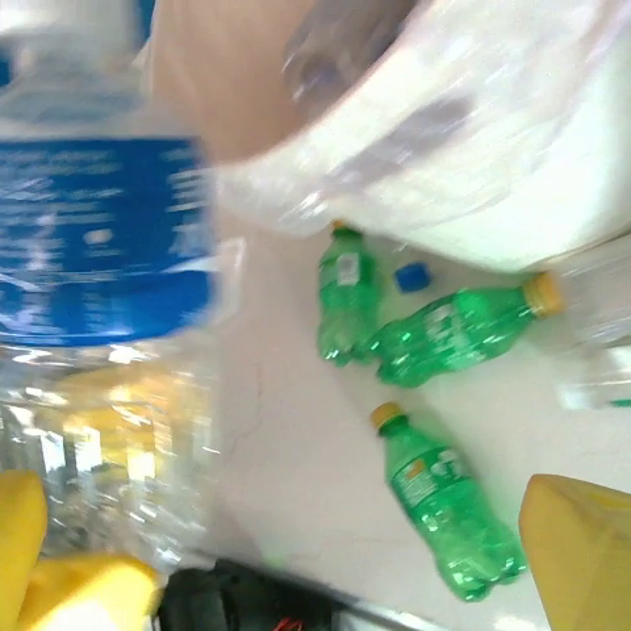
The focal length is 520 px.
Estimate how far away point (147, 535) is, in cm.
13.0
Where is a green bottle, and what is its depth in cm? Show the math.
Pixel: (479, 552)
Endpoints: (380, 408), (497, 583)
Apparent span = √((497 - 380)² + (583 - 408)²) = 211 px
True span ≈ 15.5 cm
Distance = focal length × true span / apparent span = 520 × 15.5 / 211 = 38.2 cm
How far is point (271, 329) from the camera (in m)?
0.654
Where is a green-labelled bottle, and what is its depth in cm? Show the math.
Pixel: (467, 327)
Endpoints: (452, 295), (478, 363)
Apparent span = √((478 - 452)² + (363 - 295)²) = 73 px
True span ≈ 5.6 cm
Distance = focal length × true span / apparent span = 520 × 5.6 / 73 = 39.9 cm
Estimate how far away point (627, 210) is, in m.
0.303
